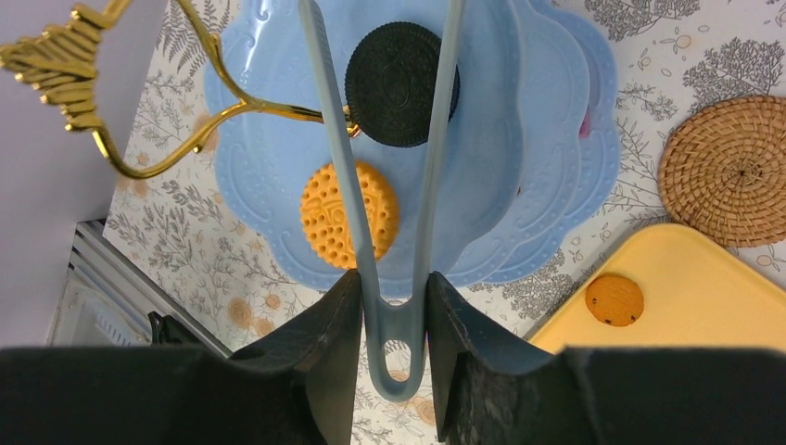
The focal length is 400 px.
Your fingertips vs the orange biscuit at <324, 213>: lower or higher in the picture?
Lower.
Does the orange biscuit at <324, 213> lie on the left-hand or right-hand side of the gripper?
Left.
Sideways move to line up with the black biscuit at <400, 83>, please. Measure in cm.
0.2 centimeters right.
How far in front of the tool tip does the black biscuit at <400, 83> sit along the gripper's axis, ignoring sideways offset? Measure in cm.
5.5 centimeters.
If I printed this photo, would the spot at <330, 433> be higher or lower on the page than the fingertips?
Lower.
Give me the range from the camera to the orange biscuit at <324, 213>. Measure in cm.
17.7 centimeters.
